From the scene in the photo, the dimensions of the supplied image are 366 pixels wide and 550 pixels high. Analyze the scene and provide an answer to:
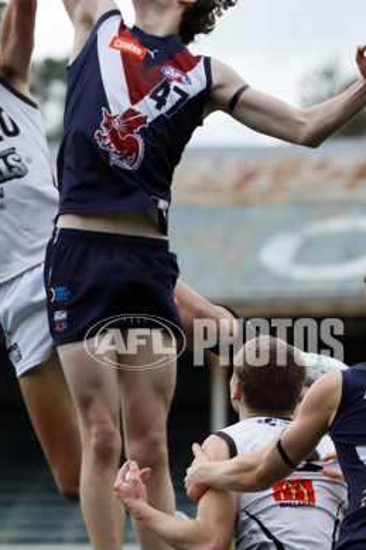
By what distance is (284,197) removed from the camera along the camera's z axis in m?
38.2

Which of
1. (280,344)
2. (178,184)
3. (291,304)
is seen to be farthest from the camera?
(178,184)

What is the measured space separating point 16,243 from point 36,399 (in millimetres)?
762

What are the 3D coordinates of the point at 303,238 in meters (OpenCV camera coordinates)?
(2.60, -0.79, 36.27)

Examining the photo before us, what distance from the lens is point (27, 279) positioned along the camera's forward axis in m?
8.01

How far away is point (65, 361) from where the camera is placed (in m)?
7.32

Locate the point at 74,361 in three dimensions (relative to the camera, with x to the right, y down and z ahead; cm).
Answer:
(-47, 37, 728)

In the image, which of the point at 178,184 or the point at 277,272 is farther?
the point at 178,184

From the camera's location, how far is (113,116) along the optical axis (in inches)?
286

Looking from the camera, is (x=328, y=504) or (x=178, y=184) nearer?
(x=328, y=504)

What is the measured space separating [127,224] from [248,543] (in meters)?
1.48

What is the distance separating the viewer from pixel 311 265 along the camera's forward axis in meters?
35.0

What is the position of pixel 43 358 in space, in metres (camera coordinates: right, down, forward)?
(-0.66, 0.39, 7.92)

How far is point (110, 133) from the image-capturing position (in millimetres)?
7265

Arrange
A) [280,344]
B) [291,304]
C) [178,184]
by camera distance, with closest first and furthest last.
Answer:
[280,344]
[291,304]
[178,184]

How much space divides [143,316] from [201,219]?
30.5m

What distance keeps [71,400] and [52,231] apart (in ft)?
2.65

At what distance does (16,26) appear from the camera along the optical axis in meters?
7.91

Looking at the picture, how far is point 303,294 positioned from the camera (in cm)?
3356

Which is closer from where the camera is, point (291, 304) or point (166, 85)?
point (166, 85)

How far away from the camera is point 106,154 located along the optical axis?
7269 millimetres

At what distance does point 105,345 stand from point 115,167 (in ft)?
2.53

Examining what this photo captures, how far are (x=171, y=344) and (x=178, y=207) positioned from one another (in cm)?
3127
